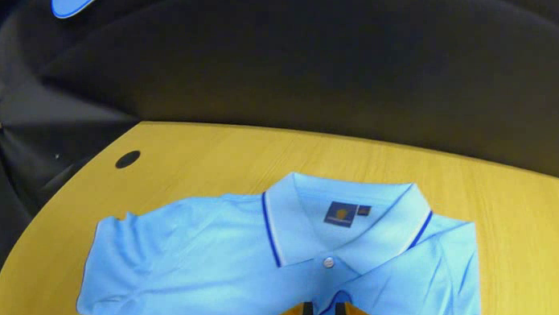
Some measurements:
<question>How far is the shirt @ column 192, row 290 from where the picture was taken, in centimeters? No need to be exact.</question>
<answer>20</answer>
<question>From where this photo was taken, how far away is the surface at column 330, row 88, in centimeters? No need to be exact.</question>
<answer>29</answer>
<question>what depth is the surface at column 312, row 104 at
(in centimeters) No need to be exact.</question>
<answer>32</answer>
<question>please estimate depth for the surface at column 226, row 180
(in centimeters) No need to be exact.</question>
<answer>32</answer>
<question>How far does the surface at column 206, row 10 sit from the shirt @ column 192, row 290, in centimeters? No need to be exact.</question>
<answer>32</answer>
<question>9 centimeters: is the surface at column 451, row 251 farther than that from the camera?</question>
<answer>Yep</answer>
